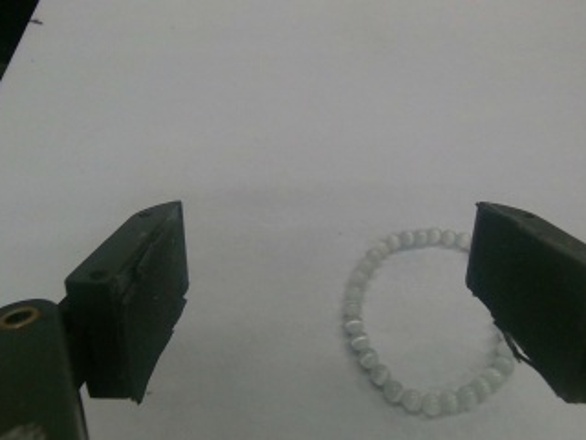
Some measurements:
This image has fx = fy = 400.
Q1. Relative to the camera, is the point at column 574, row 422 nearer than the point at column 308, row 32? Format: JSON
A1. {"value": true}

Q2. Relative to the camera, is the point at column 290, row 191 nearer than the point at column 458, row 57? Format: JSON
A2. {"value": true}

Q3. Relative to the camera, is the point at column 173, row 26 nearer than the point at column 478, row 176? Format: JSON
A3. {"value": false}

